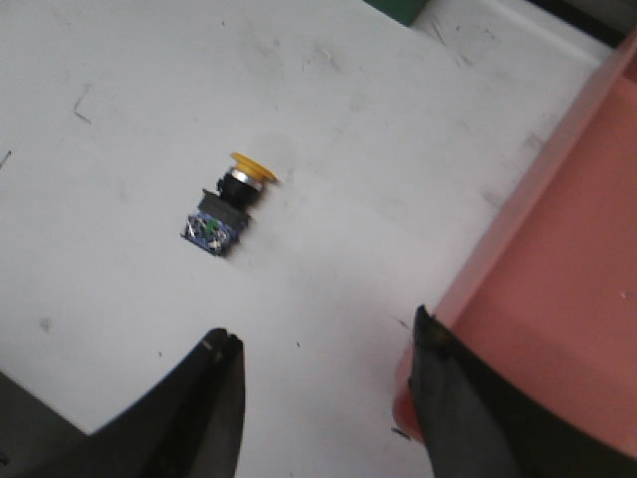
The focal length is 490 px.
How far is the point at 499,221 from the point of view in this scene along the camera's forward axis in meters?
0.35

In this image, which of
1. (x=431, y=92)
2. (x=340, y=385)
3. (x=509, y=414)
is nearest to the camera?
(x=509, y=414)

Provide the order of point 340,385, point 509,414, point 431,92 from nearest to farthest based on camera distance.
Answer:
point 509,414, point 340,385, point 431,92

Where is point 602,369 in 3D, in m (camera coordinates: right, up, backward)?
(0.209, -0.103, -0.359)

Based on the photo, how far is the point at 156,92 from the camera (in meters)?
0.40

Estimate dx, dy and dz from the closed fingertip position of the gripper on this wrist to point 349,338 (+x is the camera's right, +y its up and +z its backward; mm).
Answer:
(23, -52, -258)

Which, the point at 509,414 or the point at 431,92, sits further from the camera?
the point at 431,92

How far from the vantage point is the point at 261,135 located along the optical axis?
39.7 cm

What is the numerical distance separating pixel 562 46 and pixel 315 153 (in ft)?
0.70

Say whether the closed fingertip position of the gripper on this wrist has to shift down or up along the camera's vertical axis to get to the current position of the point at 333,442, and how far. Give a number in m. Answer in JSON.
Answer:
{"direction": "down", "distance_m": 0.127}

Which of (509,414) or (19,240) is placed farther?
(19,240)

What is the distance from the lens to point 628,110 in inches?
14.92

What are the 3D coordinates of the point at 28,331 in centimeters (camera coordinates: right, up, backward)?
(-22.2, -8.0, -38.2)

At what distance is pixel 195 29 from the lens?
0.41m

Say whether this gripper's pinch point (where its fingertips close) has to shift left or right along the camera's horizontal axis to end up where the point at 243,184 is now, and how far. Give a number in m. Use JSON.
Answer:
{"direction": "left", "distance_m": 0.056}

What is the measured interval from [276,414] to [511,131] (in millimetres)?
283

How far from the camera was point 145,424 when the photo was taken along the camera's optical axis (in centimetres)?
7.4

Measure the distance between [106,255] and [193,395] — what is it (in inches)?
13.29

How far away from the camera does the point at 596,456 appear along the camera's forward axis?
0.06 meters

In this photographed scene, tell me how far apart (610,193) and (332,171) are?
210mm

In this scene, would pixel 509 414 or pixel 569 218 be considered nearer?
pixel 509 414

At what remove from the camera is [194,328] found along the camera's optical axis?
0.38 m

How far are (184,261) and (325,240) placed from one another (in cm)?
11.3

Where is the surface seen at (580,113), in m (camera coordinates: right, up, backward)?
(0.167, 0.072, -0.311)

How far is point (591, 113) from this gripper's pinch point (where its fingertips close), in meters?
0.25

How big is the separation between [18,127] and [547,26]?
0.43m

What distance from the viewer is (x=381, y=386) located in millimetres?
369
